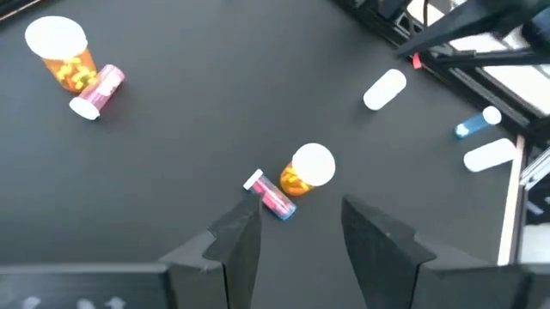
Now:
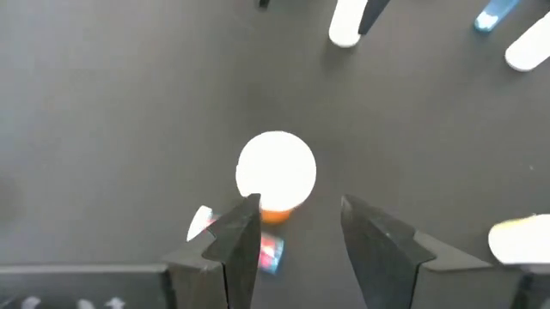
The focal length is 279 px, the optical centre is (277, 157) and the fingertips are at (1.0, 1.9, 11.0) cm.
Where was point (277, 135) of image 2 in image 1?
[319, 146]
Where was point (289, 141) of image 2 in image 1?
[324, 151]
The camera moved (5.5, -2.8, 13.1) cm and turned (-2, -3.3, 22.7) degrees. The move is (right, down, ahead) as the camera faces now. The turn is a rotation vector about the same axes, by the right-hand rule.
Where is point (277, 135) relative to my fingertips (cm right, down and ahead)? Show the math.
Match in image 1: (319, 146)
Lens distortion: small
Without the rotation = (319, 146) rotated by (2, 3.3, -22.7) degrees = (326, 118)
Shift in x = 326 − 277 = 49 px
Pixels from centre = 326 − 277 = 49 px
Depth = (focal length × move right − pixels from centre × move ahead) / shift = (279 × 5.5 − 49 × 13.1) / 49 = (1534.5 − 641.9) / 49 = 892.6 / 49 = 18.2 cm
Right of the camera = (x − centre x) × depth / focal length = (277 − 277) × 18.2 / 279 = 0.0 cm
Down from the camera = (y − centre y) × depth / focal length = (135 − 157) × 18.2 / 279 = -1.4 cm
Offset = (right, down, depth) − fingertips = (0.0, -1.4, 18.2) − (1.0, 1.9, 11.0) = (-1.0, -3.3, 7.2) cm
Between the fingers? no
